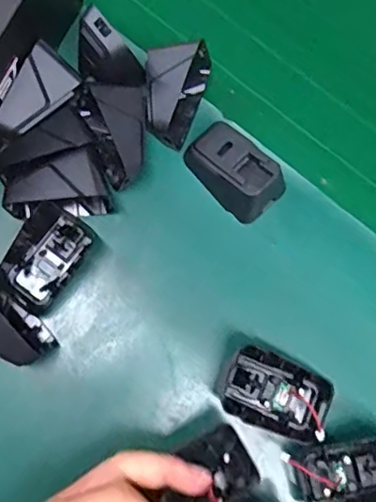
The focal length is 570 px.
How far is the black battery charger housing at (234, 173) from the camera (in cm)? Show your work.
Endpoints: (202, 132), (269, 206)
Physical size ≈ 6.6 cm
Apparent size = √((269 - 202)² + (206 - 132)²) = 100 px
Depth = focal length · physical size / apparent size = 570 · 6.6 / 100 = 37.6 cm
